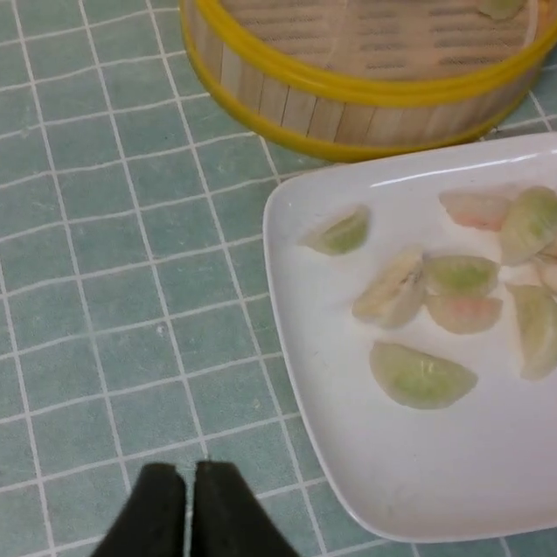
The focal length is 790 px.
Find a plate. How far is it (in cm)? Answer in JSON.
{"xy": [556, 451], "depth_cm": 44.4}
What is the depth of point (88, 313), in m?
0.48
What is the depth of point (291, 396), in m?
0.46
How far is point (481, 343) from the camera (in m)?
0.47
